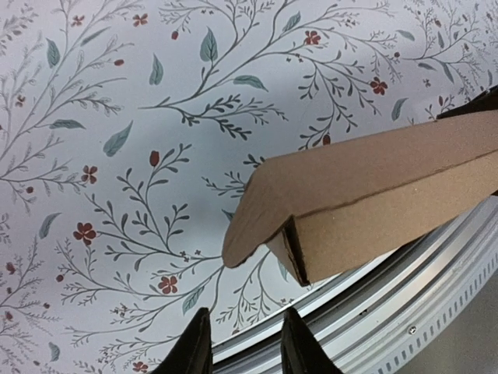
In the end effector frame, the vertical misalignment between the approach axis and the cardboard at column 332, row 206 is 3.4 centimeters up.
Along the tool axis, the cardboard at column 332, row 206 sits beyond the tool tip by 3.0 centimeters.
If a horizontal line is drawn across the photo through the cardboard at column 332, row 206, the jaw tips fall below it.
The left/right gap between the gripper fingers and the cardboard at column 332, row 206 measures 3.5 centimeters right.
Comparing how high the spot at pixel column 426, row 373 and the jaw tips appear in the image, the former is lower.
